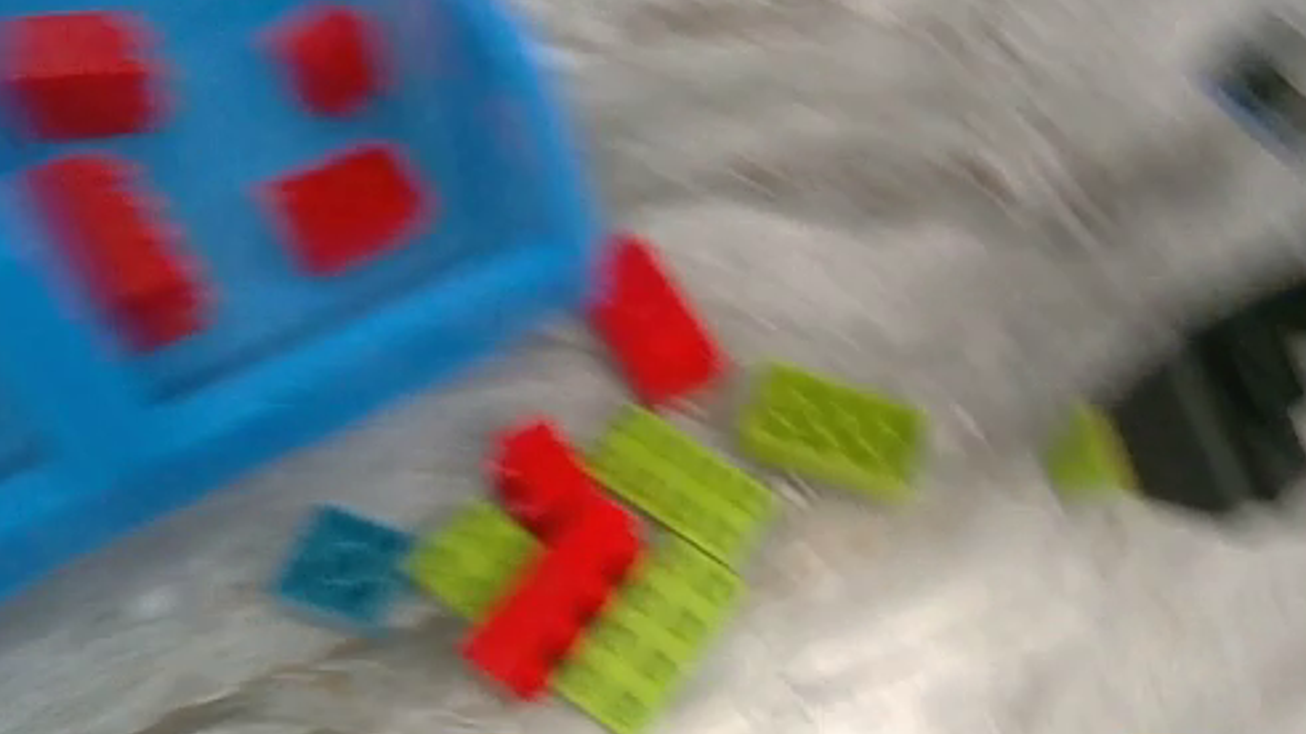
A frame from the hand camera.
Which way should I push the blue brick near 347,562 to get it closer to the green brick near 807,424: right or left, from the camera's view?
Right.
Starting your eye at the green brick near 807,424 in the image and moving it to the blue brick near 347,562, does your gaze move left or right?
Left.
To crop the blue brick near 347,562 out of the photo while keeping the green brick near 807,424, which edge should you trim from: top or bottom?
Bottom.
